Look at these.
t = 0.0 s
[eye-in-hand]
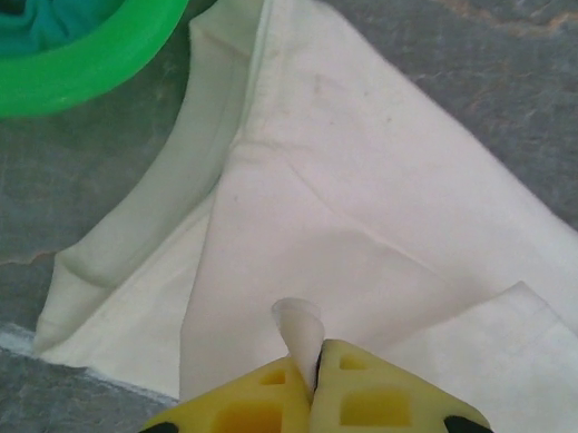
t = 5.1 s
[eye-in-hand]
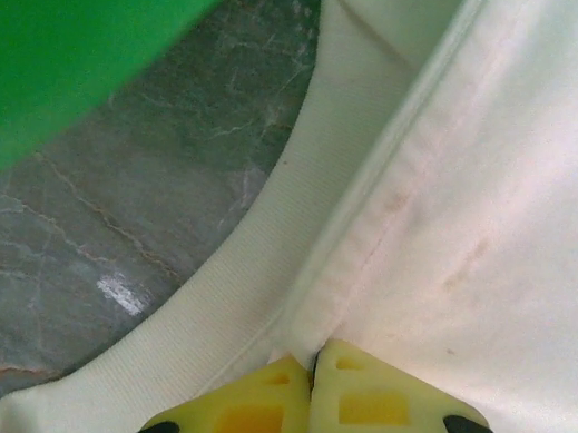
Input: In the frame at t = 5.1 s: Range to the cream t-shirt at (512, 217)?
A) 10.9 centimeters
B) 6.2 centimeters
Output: A
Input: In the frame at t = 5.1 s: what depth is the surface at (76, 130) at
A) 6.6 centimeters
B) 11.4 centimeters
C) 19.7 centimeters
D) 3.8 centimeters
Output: B
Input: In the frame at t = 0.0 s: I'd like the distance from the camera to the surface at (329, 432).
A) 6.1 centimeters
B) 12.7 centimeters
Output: A
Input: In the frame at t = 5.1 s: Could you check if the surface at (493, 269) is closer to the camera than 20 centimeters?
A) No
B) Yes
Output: B
